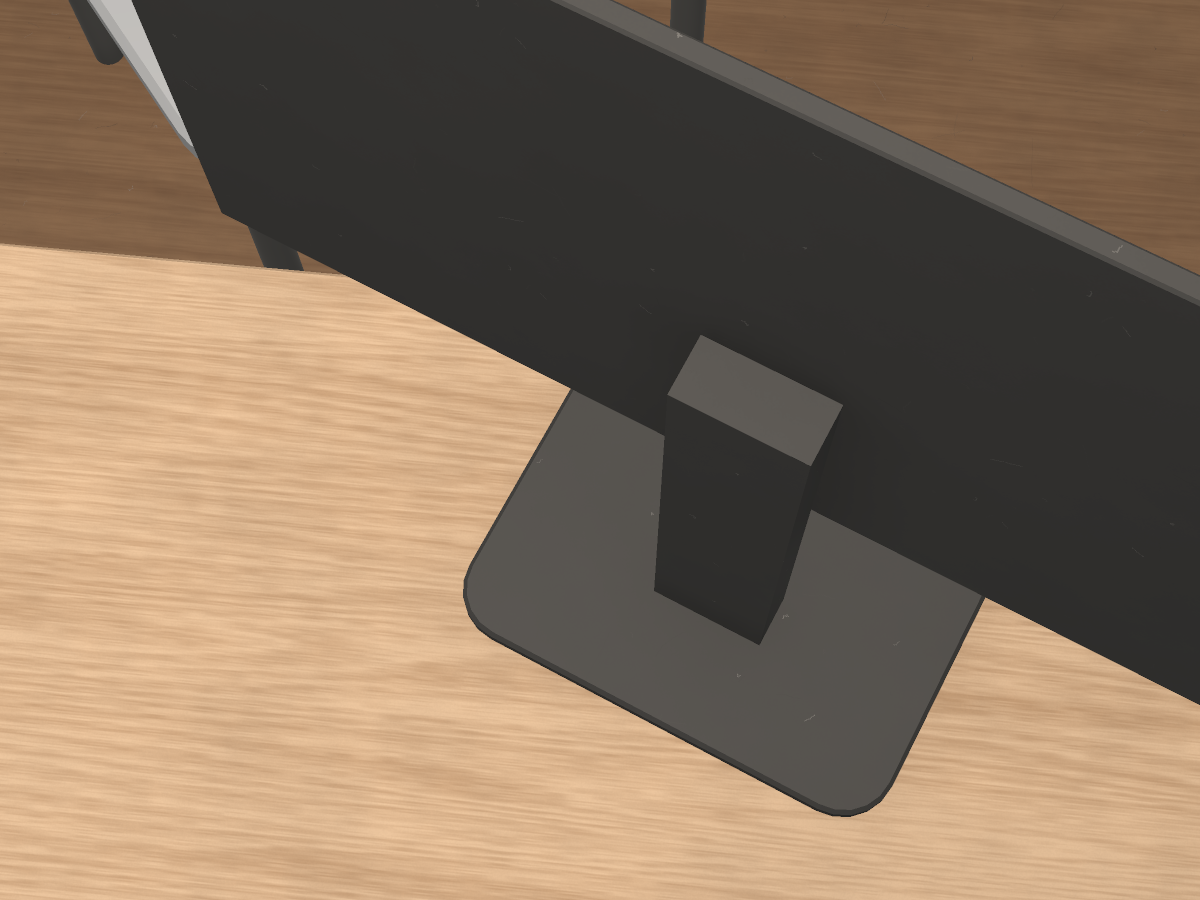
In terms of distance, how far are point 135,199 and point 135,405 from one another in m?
0.92

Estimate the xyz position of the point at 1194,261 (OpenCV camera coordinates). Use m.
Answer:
(0.530, -0.168, 1.869)

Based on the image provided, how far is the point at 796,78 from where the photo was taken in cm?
193.0

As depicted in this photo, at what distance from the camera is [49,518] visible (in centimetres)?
100.0

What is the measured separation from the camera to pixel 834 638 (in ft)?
3.18

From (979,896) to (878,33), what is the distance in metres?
1.17

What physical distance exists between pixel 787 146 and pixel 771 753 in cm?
44.0

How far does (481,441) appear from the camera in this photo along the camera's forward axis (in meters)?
1.01

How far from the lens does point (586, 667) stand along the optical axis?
3.168 feet

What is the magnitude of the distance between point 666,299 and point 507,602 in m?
0.29

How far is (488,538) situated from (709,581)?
12.5 centimetres

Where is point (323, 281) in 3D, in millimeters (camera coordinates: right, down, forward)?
(-137, -83, 1038)

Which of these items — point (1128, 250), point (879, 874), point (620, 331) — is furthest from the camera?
point (879, 874)

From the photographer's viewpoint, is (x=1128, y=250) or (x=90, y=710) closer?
(x=1128, y=250)

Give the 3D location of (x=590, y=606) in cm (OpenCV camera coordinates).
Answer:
(-0.4, 7.3, 97.5)

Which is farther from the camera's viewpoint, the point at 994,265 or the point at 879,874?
the point at 879,874

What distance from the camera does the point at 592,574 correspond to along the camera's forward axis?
97.9 centimetres

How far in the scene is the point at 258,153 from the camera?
2.608ft

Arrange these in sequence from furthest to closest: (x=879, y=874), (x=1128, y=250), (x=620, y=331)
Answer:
(x=879, y=874)
(x=620, y=331)
(x=1128, y=250)

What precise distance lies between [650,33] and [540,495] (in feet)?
1.48

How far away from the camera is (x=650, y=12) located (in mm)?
1952

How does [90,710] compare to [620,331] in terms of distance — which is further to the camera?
[90,710]

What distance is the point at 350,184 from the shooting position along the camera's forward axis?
0.77 m
